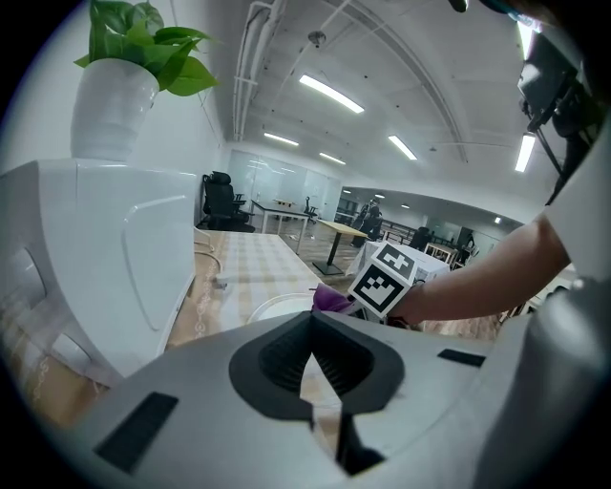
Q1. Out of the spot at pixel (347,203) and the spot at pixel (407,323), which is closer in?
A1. spot at pixel (407,323)

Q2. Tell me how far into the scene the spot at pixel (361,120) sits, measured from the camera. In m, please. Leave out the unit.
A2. 3.227

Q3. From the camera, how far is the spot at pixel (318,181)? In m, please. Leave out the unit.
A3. 5.533

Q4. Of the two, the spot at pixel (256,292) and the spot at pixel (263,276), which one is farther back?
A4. spot at pixel (263,276)

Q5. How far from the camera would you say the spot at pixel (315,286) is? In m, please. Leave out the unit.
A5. 0.439

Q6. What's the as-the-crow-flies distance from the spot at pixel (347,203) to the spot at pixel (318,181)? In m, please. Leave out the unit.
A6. 1.474

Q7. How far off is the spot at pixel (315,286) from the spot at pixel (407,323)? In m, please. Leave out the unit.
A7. 0.292

